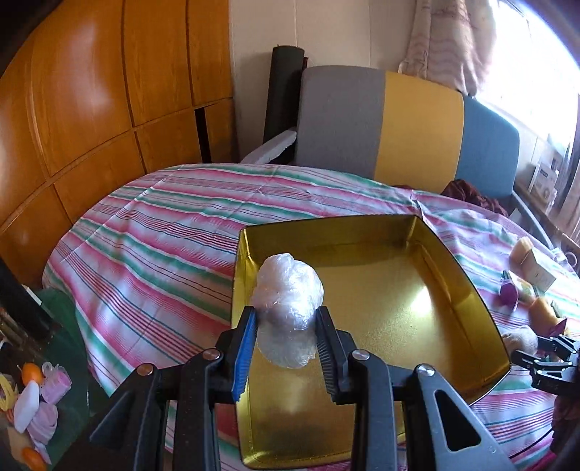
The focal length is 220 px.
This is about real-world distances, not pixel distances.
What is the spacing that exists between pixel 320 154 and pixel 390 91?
1.473ft

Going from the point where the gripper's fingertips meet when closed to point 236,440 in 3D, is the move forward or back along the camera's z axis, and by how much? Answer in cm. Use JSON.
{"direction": "forward", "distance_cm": 1.9}

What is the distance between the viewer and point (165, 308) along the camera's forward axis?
0.259m

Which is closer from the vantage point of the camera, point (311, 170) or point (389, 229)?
point (389, 229)

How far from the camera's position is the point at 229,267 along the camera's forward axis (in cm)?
31.5

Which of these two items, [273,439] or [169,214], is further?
[169,214]

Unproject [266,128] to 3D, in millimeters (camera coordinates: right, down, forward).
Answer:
(-97, -656, 1040)

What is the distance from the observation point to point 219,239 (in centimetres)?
35.9

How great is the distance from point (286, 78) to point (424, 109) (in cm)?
65.8

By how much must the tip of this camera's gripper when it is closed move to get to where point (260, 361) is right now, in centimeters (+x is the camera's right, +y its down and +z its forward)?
(-2.5, 7.8, 8.2)

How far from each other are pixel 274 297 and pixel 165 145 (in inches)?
39.29

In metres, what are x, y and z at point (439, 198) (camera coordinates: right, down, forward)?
(0.414, -0.147, 0.481)

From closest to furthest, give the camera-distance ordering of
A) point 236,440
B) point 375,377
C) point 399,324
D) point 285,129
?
point 375,377
point 236,440
point 399,324
point 285,129

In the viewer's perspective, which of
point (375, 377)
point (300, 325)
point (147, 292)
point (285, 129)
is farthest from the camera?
point (285, 129)

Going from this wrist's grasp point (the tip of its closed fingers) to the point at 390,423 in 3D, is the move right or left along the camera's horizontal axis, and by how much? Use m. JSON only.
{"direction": "right", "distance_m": 0.028}

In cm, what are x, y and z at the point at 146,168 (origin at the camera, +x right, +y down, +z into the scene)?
(-57.0, -35.1, 74.3)

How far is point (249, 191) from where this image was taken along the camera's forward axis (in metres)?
0.471

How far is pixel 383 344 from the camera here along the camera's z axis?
0.218 meters

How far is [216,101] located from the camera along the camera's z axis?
1.002m

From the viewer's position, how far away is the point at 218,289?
11.24 inches

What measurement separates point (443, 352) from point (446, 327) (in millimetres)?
37

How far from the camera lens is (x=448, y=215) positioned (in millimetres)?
392

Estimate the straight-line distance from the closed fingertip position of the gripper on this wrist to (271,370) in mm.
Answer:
114

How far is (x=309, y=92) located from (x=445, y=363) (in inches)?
41.72

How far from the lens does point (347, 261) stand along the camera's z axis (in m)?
0.312

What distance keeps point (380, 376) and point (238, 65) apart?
1.520 metres

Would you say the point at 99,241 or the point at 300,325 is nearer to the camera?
the point at 300,325
